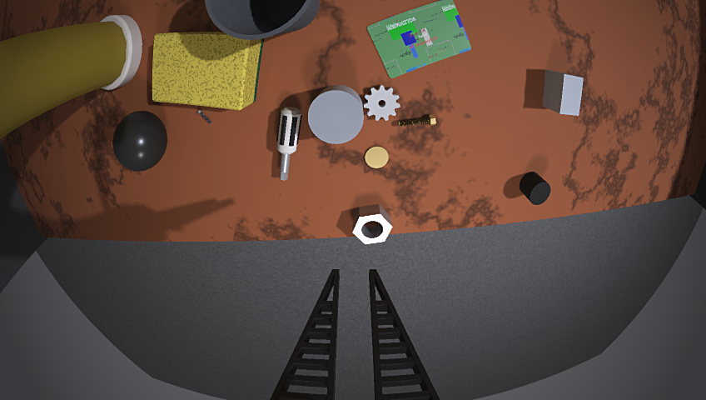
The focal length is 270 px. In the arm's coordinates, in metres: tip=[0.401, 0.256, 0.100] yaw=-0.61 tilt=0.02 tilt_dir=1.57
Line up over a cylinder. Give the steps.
Cylinder: at (336, 114)
Spot straight below the gripper: (355, 167)
Gap right in the picture ≈ -0.015 m
Gap up in the picture ≈ 0.065 m
Picture right, in the arm's axes = (cos(yaw), sin(yaw)) = (cos(-0.61), sin(-0.61)) = (0.820, -0.573)
Picture up, in the arm's axes = (-sin(yaw), cos(yaw)) = (0.573, 0.820)
Move = gap right · picture right + gap up · picture up = -0.015 · (0.820, -0.573) + 0.065 · (0.573, 0.820) = (0.025, 0.062) m
Target = tip + move = (0.401, 0.256) + (0.025, 0.062) = (0.426, 0.318) m
Length of the move = √(0.025² + 0.062²) = 0.067 m
Lined up before moving (within 0.02 m)? 0.067 ≥ 0.02, so no
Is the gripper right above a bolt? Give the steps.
Bolt: at (420, 121)
Spot straight below the gripper: (355, 167)
Gap right in the picture ≈ 0.062 m
Gap up in the picture ≈ 0.053 m
Picture right, in the arm's axes = (cos(yaw), sin(yaw)) = (cos(-0.61), sin(-0.61)) = (0.820, -0.573)
Picture up, in the arm's axes = (-sin(yaw), cos(yaw)) = (0.573, 0.820)
Move = gap right · picture right + gap up · picture up = 0.062 · (0.820, -0.573) + 0.053 · (0.573, 0.820) = (0.081, 0.008) m
Target = tip + move = (0.401, 0.256) + (0.081, 0.008) = (0.482, 0.264) m
Length of the move = √(0.081² + 0.008²) = 0.081 m
Lined up (within 0.02 m)? 0.081 ≥ 0.02, so no
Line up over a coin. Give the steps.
Coin: at (376, 157)
Spot straight below the gripper: (355, 167)
Gap right in the picture ≈ 0.022 m
Gap up in the picture ≈ 0.013 m
Picture right, in the arm's axes = (cos(yaw), sin(yaw)) = (cos(-0.61), sin(-0.61)) = (0.820, -0.573)
Picture up, in the arm's axes = (-sin(yaw), cos(yaw)) = (0.573, 0.820)
Move = gap right · picture right + gap up · picture up = 0.022 · (0.820, -0.573) + 0.013 · (0.573, 0.820) = (0.025, -0.002) m
Target = tip + move = (0.401, 0.256) + (0.025, -0.002) = (0.426, 0.254) m
Length of the move = √(0.025² + (-0.002)²) = 0.025 m
Lined up before moving (within 0.02 m)? 0.025 ≥ 0.02, so no
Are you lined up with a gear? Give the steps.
Gear: at (385, 107)
Spot straight below the gripper: (355, 167)
Gap right in the picture ≈ 0.028 m
Gap up in the picture ≈ 0.065 m
Picture right, in the arm's axes = (cos(yaw), sin(yaw)) = (cos(-0.61), sin(-0.61)) = (0.820, -0.573)
Picture up, in the arm's axes = (-sin(yaw), cos(yaw)) = (0.573, 0.820)
Move = gap right · picture right + gap up · picture up = 0.028 · (0.820, -0.573) + 0.065 · (0.573, 0.820) = (0.060, 0.037) m
Target = tip + move = (0.401, 0.256) + (0.060, 0.037) = (0.461, 0.293) m
Length of the move = √(0.060² + 0.037²) = 0.070 m
Lined up (within 0.02 m)? 0.070 ≥ 0.02, so no
